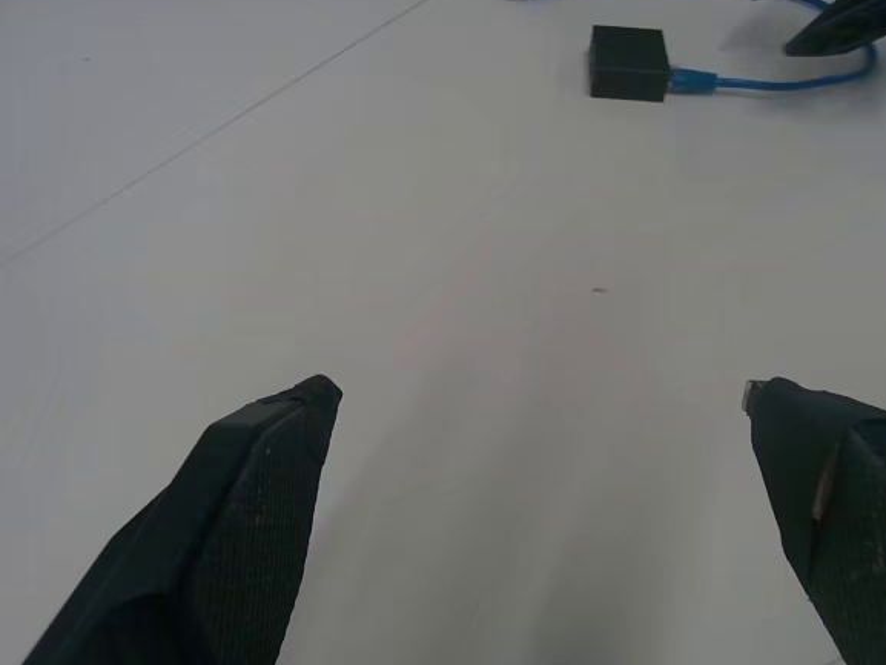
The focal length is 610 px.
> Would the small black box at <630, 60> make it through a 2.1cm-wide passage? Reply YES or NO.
NO
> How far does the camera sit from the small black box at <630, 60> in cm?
32.7
